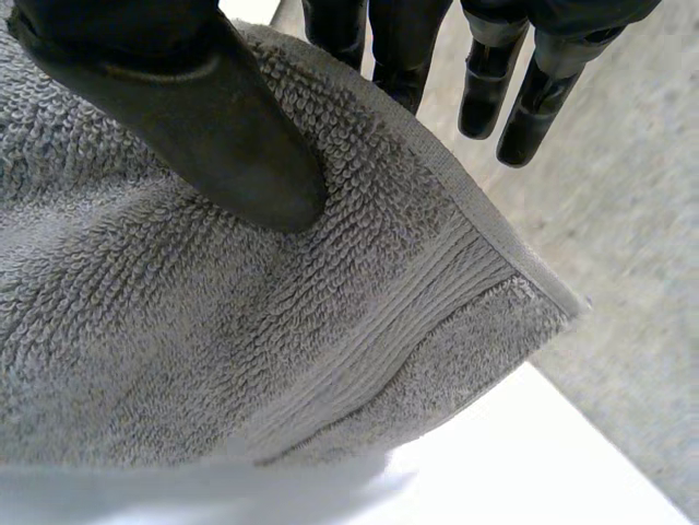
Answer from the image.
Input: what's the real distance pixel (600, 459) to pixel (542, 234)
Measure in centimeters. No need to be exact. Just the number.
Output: 28
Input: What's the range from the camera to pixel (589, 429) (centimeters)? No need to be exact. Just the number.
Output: 54
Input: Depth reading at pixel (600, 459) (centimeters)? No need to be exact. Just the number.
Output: 50
